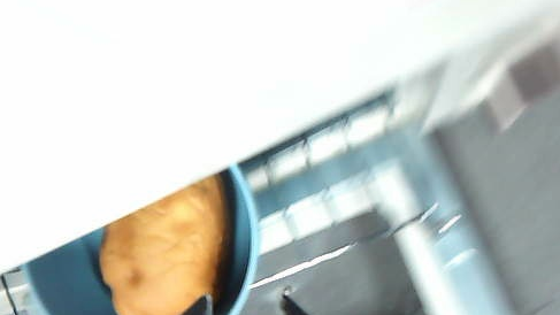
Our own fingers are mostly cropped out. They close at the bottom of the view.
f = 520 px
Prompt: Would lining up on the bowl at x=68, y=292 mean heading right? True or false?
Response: false

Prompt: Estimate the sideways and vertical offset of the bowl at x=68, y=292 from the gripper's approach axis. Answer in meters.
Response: Shift 0.090 m left and 0.062 m down.

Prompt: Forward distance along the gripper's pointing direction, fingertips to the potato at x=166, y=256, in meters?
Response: Approximately 0.099 m.

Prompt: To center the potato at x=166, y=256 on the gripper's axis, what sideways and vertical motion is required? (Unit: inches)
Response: Shift 1.5 in left and 1.4 in down.

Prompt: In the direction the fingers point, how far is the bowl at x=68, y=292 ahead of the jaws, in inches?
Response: Approximately 4.4 in.

